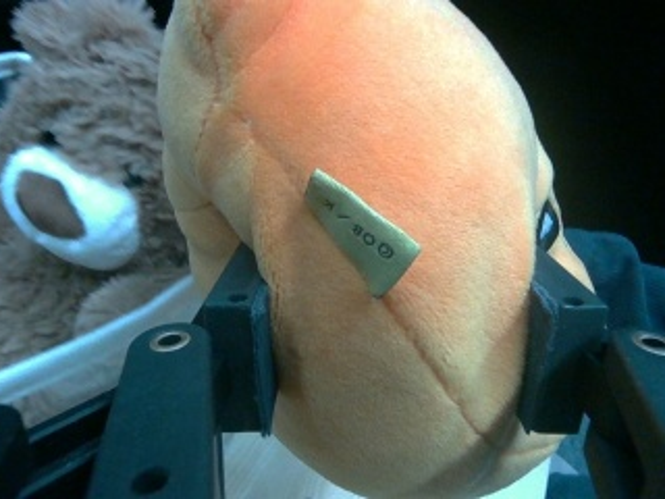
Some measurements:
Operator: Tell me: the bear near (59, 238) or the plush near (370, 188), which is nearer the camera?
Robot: The plush.
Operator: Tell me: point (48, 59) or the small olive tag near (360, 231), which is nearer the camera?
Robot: The small olive tag near (360, 231).
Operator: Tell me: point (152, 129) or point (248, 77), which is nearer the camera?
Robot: Point (248, 77).
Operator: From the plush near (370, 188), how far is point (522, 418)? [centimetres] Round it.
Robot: 5 cm.
